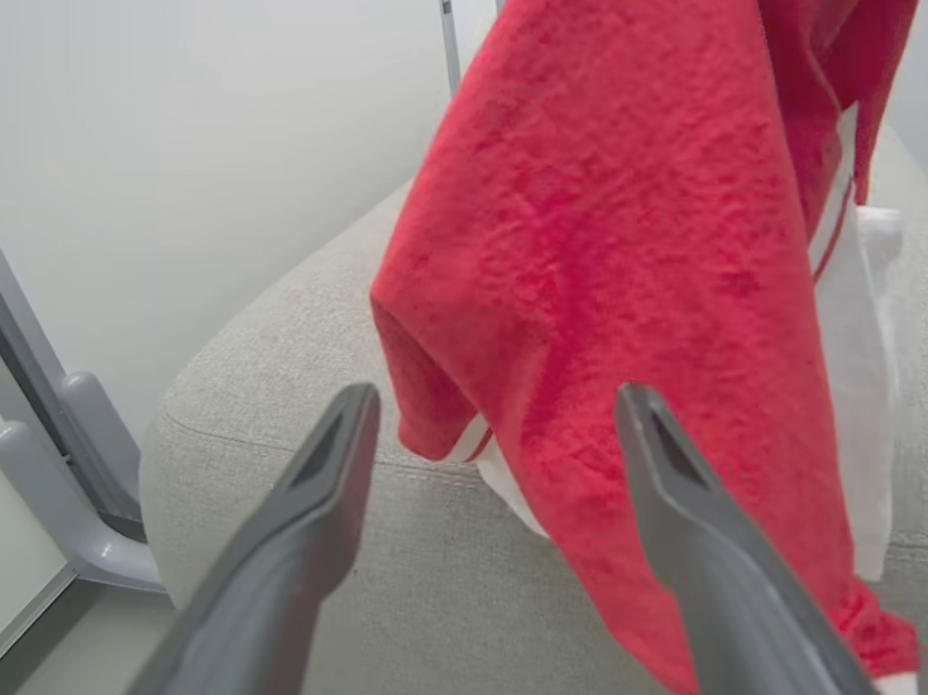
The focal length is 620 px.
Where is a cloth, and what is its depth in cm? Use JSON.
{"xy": [625, 211], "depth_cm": 16.1}
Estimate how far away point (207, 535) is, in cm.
35.3
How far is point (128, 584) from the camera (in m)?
0.605
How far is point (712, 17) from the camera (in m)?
0.142
